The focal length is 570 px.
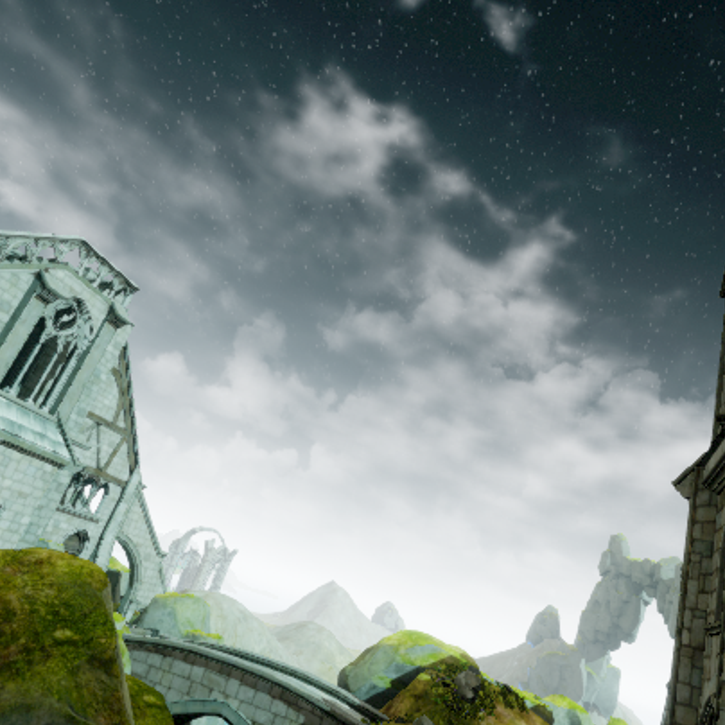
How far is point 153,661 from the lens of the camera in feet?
75.0

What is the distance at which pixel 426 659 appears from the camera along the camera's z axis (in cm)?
2659

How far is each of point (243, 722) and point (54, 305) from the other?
17041 mm

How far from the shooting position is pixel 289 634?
2761 inches

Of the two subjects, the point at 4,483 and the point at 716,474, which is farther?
the point at 4,483

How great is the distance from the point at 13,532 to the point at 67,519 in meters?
7.49

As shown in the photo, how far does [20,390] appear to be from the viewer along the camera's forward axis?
25.2 metres

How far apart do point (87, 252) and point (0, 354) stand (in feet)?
17.3

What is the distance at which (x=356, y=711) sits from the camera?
22.4 metres

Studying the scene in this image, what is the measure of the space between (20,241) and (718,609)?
77.5 ft

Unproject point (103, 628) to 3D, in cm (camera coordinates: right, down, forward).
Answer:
(-414, 436, 951)

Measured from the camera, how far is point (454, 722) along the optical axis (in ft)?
69.9

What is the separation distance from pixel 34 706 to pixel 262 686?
15484 millimetres

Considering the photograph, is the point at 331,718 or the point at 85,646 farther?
the point at 331,718

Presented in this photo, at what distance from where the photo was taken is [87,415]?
29024 mm

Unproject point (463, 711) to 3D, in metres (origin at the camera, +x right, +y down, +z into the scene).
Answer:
(4.11, 13.91, 21.85)

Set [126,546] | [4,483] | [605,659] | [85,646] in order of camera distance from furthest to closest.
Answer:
[605,659]
[126,546]
[4,483]
[85,646]

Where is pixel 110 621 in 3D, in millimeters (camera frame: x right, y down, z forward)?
(-4134, 4353, 9758)

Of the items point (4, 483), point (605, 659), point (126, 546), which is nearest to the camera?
point (4, 483)

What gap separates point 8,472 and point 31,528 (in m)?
2.45

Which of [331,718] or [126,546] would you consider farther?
[126,546]

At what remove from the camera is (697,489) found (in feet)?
41.3

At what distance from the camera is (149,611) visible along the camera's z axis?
93.3 ft
